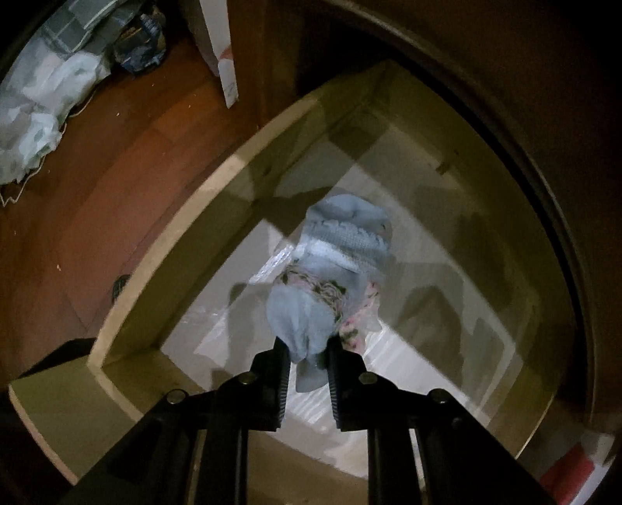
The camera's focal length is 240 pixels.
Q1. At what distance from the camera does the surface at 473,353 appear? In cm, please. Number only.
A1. 19.0

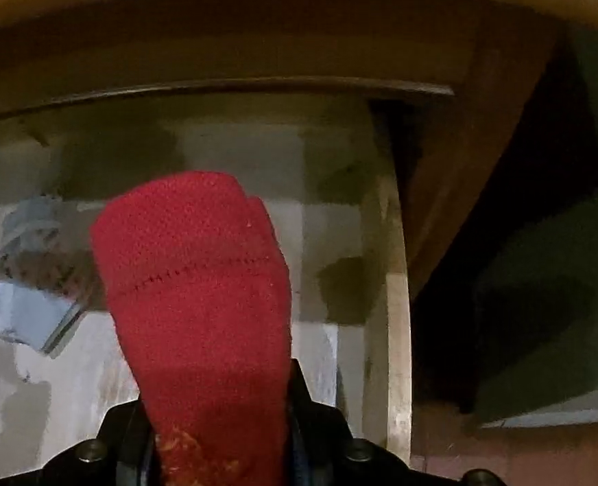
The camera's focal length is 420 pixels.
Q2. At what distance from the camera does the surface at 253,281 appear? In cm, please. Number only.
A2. 9.3

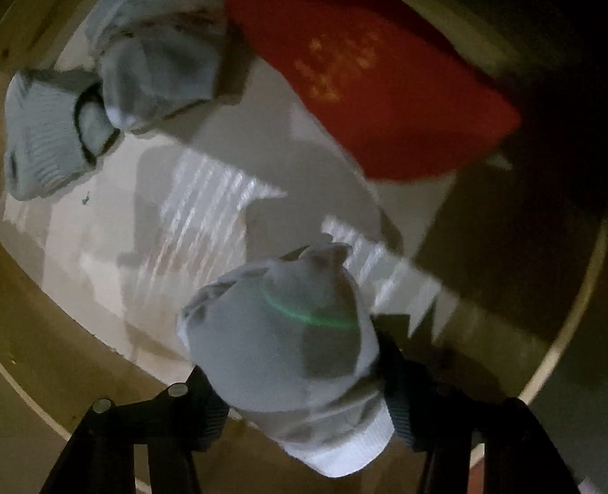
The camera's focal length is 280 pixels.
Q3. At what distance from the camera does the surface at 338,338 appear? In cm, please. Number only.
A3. 8.7

